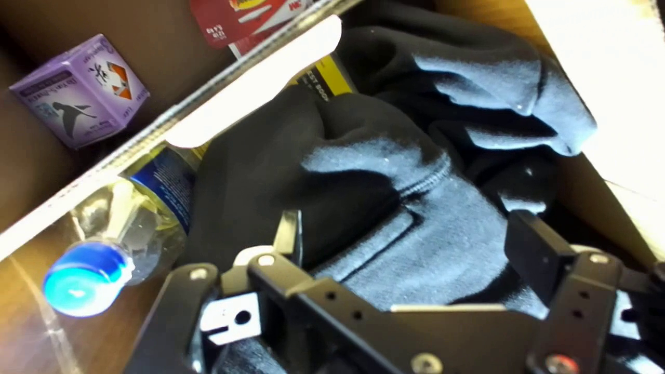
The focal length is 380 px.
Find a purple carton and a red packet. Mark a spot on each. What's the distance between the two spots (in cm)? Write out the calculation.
Purple carton: pixel (81, 91), depth ~ 29.7 cm
Red packet: pixel (234, 21), depth ~ 33.9 cm
Gap across the image ~ 13.0 cm
Depth gap = 33.9 - 29.7 = 4.2 cm
Distance = sqrt(gap across the image**2 + depth gap**2) = sqrt(13.0**2 + 4.2**2) = 13.7 cm
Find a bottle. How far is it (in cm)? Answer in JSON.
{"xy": [143, 229], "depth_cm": 22.0}
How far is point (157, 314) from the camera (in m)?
0.093
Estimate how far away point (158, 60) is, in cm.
35.4
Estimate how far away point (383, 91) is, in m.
0.279
